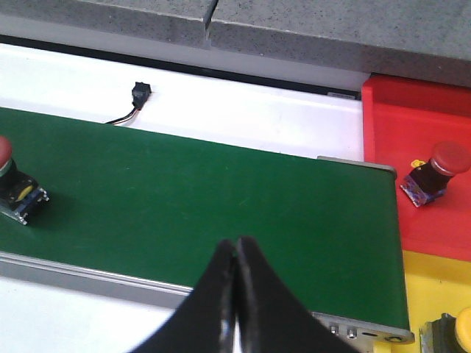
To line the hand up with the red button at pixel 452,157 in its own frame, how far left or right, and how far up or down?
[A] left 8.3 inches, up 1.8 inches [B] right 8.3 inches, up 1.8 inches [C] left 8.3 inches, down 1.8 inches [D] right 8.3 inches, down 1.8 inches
D
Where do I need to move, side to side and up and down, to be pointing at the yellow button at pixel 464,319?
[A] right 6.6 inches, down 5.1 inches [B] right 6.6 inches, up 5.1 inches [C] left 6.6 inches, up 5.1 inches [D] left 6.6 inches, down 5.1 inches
A
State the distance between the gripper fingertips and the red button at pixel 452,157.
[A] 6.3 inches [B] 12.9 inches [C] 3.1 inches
B
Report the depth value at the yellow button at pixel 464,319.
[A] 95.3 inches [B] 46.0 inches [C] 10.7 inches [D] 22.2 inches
C
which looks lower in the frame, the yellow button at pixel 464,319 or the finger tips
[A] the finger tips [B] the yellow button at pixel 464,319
B
